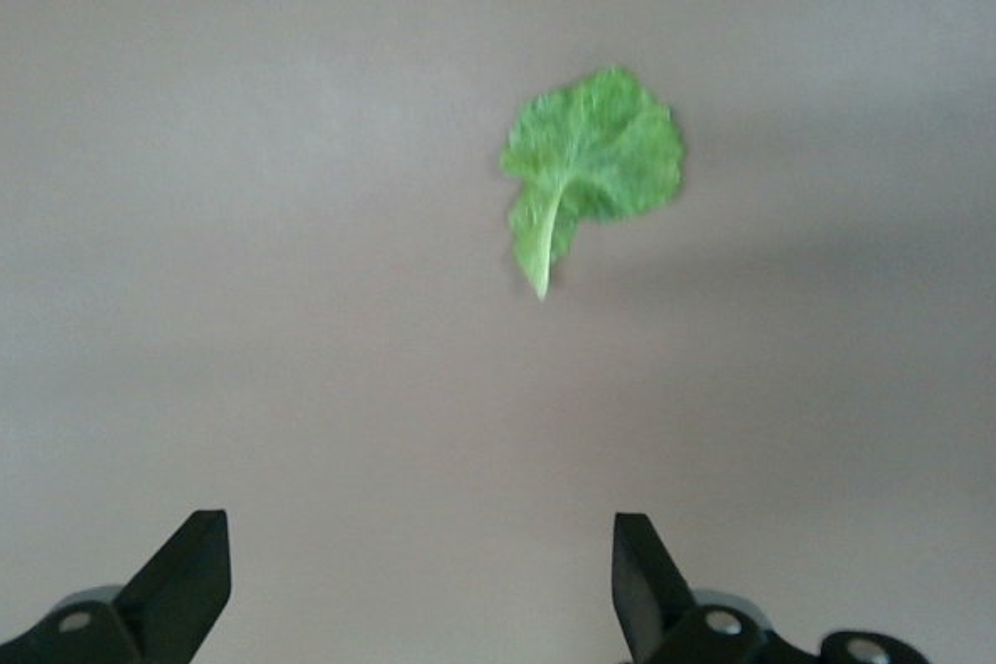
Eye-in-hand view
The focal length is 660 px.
> tcp to the lettuce located at 597,149 along the approach axis, how far
I need it in cm. Round it. Reply in plain English.
That'd be 33 cm.
> Please report the up or down distance, in the wrist camera image, between the gripper's pointing line and the lettuce located at 597,149. I need it in cm. Round it. Reply in plain English.
I'd say 15 cm up.
> is the lettuce located at 597,149 on the gripper's right side
Write 1 for yes and 0 for no.
1
